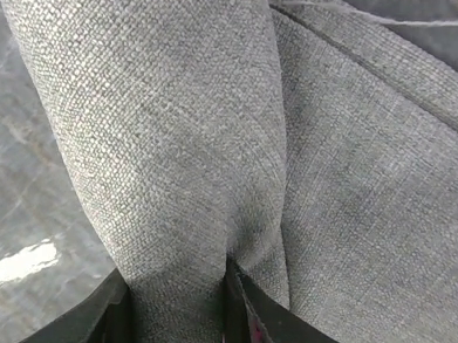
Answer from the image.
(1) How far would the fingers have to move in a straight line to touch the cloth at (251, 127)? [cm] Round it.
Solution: Roughly 6 cm.
